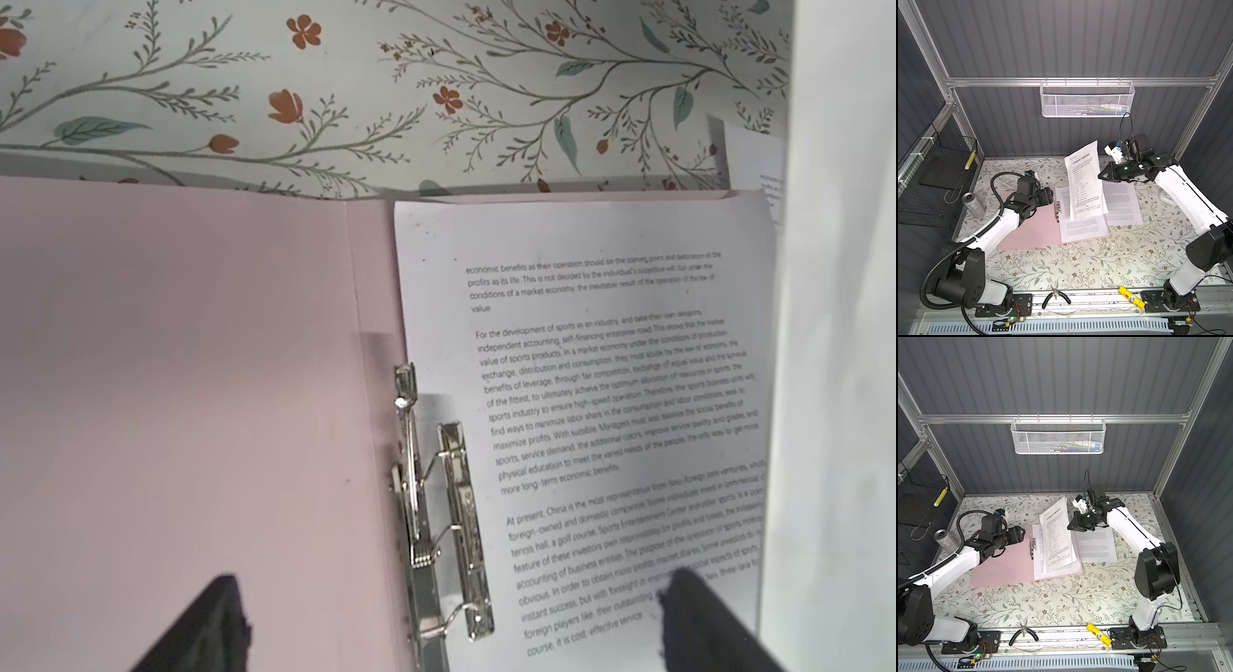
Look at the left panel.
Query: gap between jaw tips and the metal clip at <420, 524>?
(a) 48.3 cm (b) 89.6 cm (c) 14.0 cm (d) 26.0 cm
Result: c
